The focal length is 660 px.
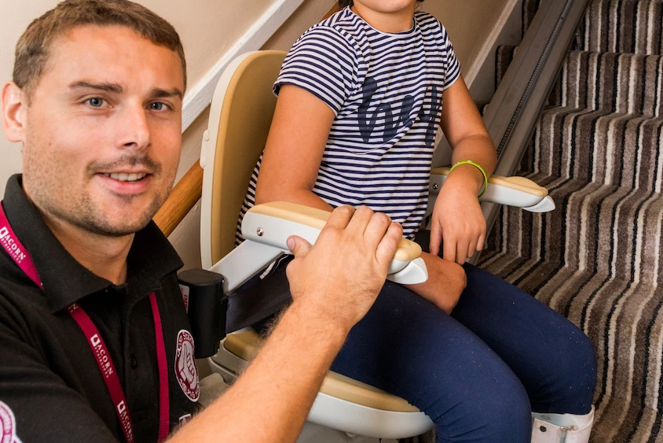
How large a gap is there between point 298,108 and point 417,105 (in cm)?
30

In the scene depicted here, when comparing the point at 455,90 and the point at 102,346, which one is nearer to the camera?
the point at 102,346

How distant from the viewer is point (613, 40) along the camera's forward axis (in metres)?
2.42

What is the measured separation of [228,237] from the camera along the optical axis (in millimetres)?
1265

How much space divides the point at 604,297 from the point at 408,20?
94 cm

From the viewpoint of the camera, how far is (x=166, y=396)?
889 millimetres

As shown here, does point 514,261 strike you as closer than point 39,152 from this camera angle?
No

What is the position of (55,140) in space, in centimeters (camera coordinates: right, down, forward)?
(-33, -10, 79)

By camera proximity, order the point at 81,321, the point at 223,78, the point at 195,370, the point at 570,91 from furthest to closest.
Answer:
the point at 570,91
the point at 223,78
the point at 195,370
the point at 81,321

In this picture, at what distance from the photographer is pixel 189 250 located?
1540 millimetres

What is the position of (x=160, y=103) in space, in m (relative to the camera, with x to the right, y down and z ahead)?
(-0.23, -0.16, 0.87)

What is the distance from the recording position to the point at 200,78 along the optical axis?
148cm

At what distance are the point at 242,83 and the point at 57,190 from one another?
503 millimetres

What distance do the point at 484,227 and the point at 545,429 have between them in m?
0.38

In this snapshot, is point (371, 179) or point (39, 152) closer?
point (39, 152)

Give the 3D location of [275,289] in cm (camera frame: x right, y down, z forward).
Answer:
(-10, 12, 118)

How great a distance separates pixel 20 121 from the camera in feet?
2.74

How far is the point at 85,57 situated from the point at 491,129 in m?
1.42

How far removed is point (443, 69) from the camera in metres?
1.44

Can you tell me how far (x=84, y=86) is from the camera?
789 millimetres

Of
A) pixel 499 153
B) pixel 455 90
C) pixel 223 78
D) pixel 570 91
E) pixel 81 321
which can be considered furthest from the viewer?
pixel 570 91

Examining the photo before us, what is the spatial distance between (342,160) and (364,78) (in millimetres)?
166

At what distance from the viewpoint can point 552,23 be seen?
2252mm
